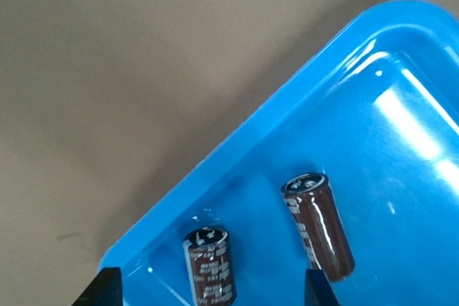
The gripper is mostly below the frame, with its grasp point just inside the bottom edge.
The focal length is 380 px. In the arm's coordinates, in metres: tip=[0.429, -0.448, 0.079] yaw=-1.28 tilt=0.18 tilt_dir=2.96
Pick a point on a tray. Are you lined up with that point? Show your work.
Tray: pixel (243, 157)
Going straight down, the gripper lands at: (231, 216)
Gap right in the image: about 0.011 m
Gap up in the image: about 0.048 m
Image right, in the arm's axes = (cos(yaw), sin(yaw)) = (cos(-1.28), sin(-1.28)) = (0.287, -0.958)
Image up, in the arm's axes = (-sin(yaw), cos(yaw)) = (0.958, 0.287)
Move = gap right * image right + gap up * image up = 0.011 * (0.287, -0.958) + 0.048 * (0.958, 0.287) = (0.049, 0.003) m
Target = tip + move = (0.429, -0.448) + (0.049, 0.003) = (0.478, -0.445) m
Length of the move = sqrt(0.049^2 + 0.003^2) = 0.049 m
Lined up (within 0.02 m)? 0.049 >= 0.02, so no
